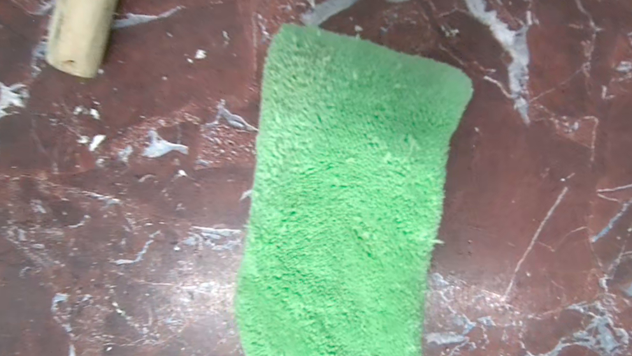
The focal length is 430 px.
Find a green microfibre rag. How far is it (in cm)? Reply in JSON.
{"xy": [359, 108], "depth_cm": 15.8}
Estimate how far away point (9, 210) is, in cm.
26.2
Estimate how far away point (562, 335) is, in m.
0.22
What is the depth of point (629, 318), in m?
0.21
